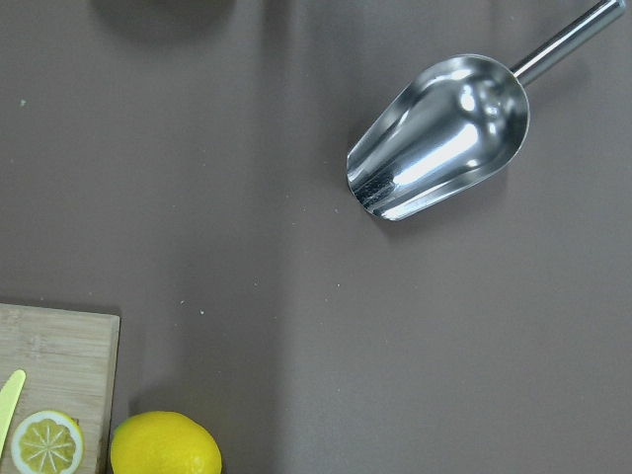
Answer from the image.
For this image, determine the depth of the spot at (442, 40). Answer in cm.
Answer:
39.4 cm
Depth estimate for the spot at (605, 294), please. Answer in cm.
Answer:
37.6 cm
At what distance from the camera does the spot at (395, 115) appear, in cm?
Answer:
36.5 cm
How far away does the spot at (161, 457) sit from the point where this was shot, in cm?
Answer:
33.0 cm
Checking: how far is the spot at (136, 202) from my camera right now, in cm?
Answer:
39.8 cm
Camera distance of the spot at (223, 267), in cm?
Answer:
39.1 cm
What's the camera depth reading for the spot at (606, 122), in cm?
Answer:
38.4 cm
